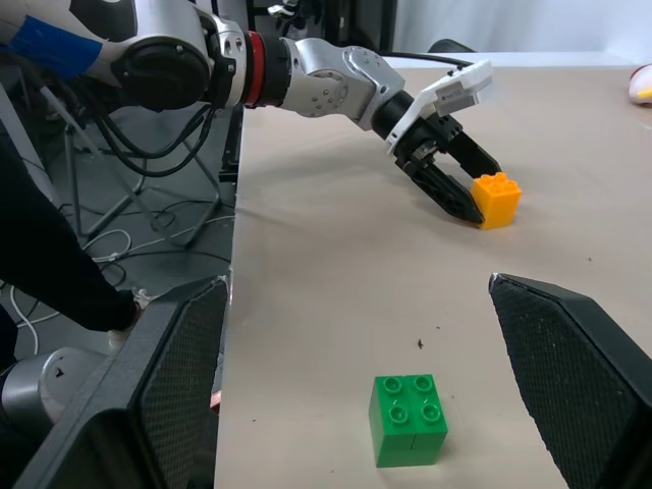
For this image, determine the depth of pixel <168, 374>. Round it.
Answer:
7 cm.
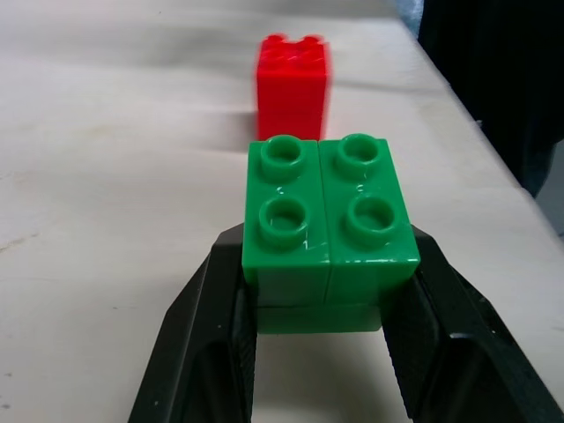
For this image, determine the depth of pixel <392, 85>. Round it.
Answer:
20 cm.
